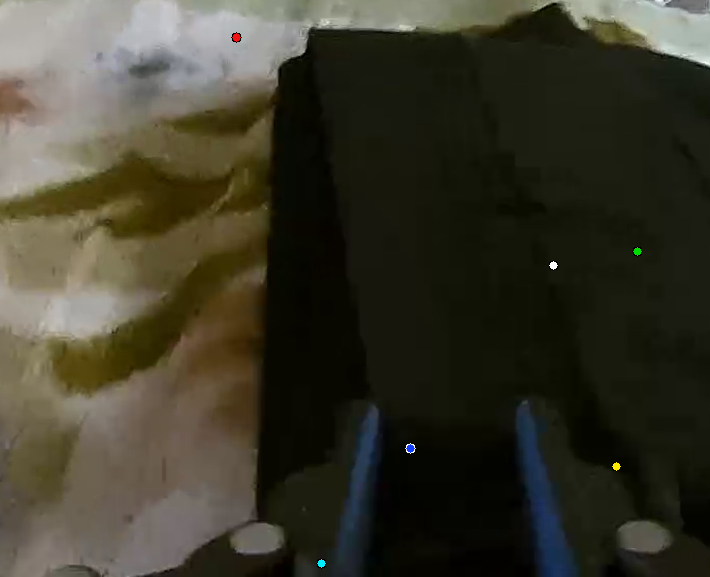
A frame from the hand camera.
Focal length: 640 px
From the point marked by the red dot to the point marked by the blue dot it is 22.8cm.
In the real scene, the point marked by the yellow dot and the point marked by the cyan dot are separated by 6.7cm, point to point.
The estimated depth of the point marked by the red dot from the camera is 28.2cm.
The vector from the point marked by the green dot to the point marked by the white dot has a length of 2.4cm.
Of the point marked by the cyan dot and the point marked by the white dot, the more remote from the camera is the point marked by the white dot.
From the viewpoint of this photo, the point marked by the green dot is 15.0cm away.
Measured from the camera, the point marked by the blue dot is 12.4cm away.
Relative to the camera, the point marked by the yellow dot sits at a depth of 11.5cm.
